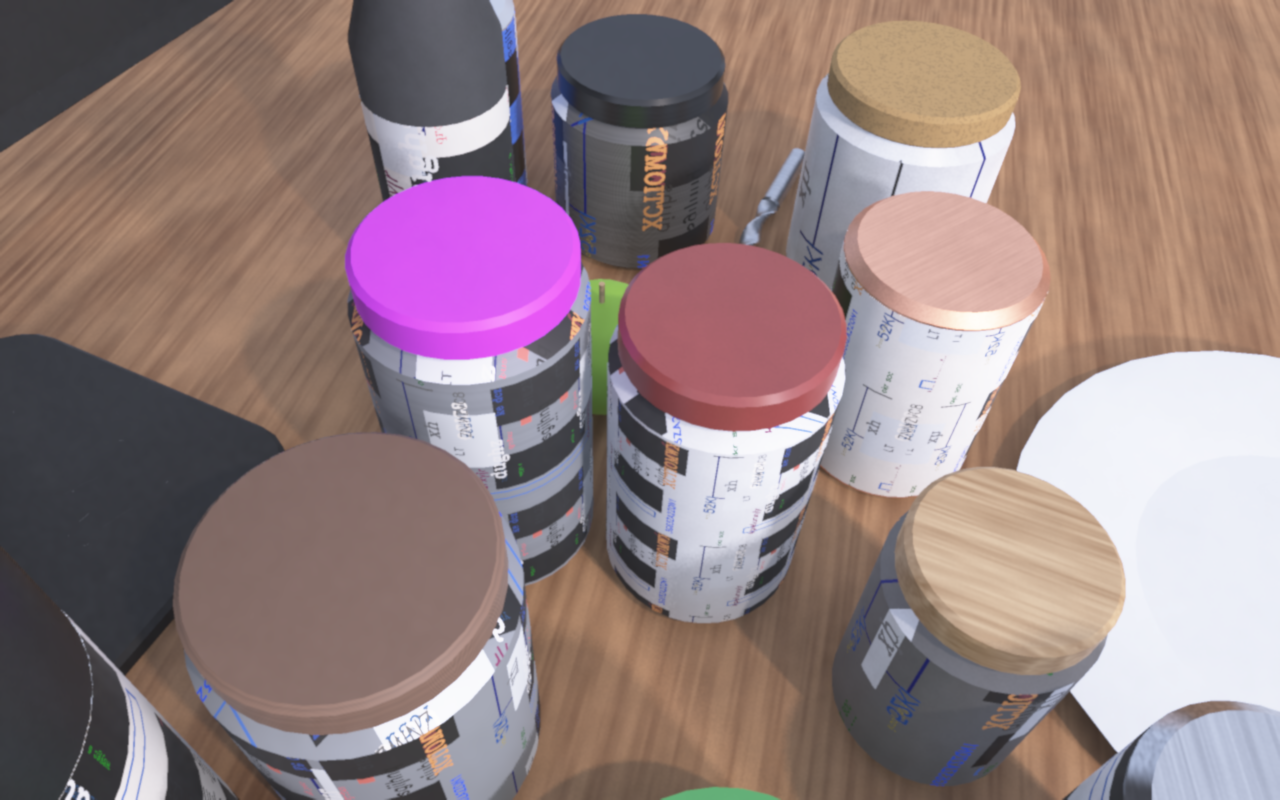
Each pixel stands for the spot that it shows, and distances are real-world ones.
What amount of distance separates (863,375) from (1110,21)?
48.3 cm

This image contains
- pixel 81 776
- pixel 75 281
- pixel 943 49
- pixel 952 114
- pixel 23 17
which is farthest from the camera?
pixel 75 281

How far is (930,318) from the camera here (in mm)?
319

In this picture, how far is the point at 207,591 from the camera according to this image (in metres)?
0.231

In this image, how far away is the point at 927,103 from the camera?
387mm

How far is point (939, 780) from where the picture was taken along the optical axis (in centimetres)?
31.5

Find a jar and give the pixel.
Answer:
(975,623)

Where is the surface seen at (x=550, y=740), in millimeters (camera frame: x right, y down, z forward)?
(-32, 120, 331)

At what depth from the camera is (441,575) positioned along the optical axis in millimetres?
236

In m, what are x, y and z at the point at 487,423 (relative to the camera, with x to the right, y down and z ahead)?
(-0.046, 0.007, 0.283)

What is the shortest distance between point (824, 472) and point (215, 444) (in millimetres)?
260

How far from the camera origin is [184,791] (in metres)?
0.223

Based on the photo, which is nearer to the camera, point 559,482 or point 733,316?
point 733,316

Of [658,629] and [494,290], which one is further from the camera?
[658,629]

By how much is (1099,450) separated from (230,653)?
0.351 m

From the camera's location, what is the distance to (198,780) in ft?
0.775

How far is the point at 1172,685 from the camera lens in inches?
13.48

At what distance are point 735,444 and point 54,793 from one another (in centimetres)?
17.8
